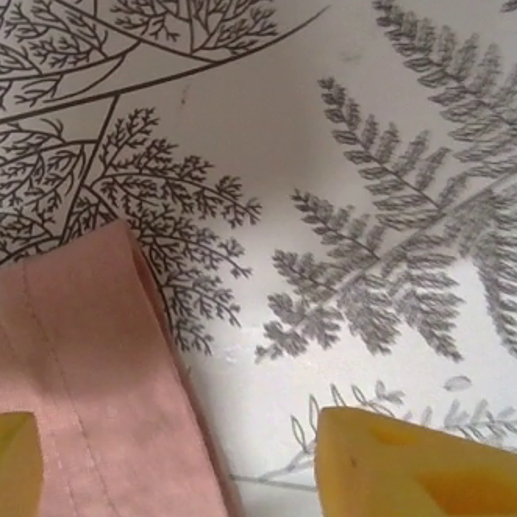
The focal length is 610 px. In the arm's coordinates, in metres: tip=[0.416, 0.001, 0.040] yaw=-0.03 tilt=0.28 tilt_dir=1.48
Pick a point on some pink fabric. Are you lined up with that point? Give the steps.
Pink fabric: at (71, 347)
Spot straight below the gripper: (175, 375)
Gap right in the picture ~ -0.019 m
Gap up in the picture ~ 0.007 m
Picture right, in the arm's axes = (cos(yaw), sin(yaw)) = (cos(-0.03), sin(-0.03)) = (1.000, -0.030)
Picture up, in the arm's axes = (-sin(yaw), cos(yaw)) = (0.030, 1.000)
Move = gap right * picture right + gap up * picture up = -0.019 * (1.000, -0.030) + 0.007 * (0.030, 1.000) = (-0.019, 0.008) m
Goal = tip + move = (0.416, 0.001) + (-0.019, 0.008) = (0.397, 0.009) m
Length of the move = sqrt((-0.019)**2 + 0.008**2) = 0.021 m
Lined up (within 0.02 m)? 0.021 >= 0.02, so no
